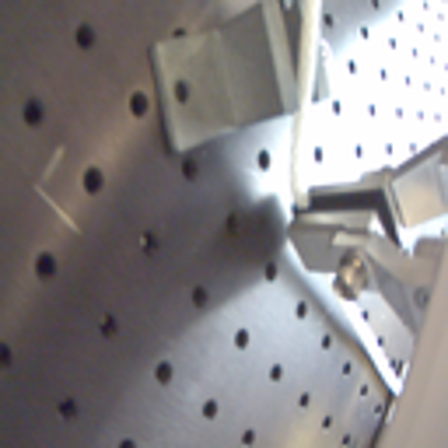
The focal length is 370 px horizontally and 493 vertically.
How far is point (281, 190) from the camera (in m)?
0.155
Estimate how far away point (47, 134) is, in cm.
9.9
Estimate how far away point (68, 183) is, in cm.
10.4
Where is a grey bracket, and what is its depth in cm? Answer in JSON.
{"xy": [211, 85], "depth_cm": 12.9}
